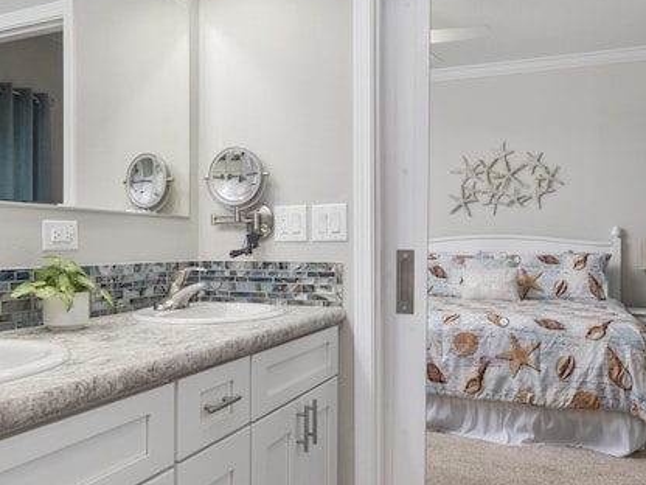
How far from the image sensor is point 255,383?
1.41 meters

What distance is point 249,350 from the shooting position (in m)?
1.36

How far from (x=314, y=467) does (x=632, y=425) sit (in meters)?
2.26

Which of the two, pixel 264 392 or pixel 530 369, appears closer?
pixel 264 392

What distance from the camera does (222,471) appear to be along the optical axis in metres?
1.26

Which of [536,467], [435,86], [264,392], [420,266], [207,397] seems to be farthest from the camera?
[435,86]

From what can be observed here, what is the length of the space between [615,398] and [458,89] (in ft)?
10.5

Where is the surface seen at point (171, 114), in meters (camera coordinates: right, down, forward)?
(-0.54, -0.45, 2.08)

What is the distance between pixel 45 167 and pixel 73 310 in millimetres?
420

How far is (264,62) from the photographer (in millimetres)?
2097

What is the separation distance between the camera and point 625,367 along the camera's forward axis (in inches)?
124

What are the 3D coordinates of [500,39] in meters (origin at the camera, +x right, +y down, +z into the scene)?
(1.34, -1.53, 4.61)

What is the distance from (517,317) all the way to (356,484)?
1947 mm

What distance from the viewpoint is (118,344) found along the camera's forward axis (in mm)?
1219

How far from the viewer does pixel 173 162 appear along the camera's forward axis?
6.83ft

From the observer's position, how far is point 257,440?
141 cm

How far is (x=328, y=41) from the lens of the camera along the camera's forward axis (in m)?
2.00

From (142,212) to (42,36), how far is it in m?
0.59

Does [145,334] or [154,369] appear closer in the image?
[154,369]

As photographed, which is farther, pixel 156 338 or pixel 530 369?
pixel 530 369

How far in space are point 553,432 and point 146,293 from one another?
2527 millimetres

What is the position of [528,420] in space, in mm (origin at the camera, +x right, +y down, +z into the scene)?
(1153, 1004, 3376)

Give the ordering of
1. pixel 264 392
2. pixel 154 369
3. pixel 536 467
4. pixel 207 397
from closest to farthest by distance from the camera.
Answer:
pixel 154 369 < pixel 207 397 < pixel 264 392 < pixel 536 467
